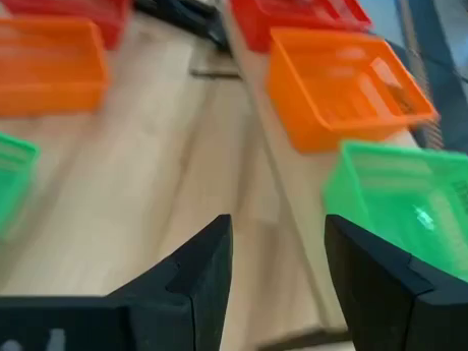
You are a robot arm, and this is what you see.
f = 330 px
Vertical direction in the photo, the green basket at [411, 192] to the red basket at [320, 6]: up.
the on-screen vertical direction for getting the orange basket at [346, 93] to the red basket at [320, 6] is up
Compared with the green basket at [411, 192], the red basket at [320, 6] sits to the left in the photo.
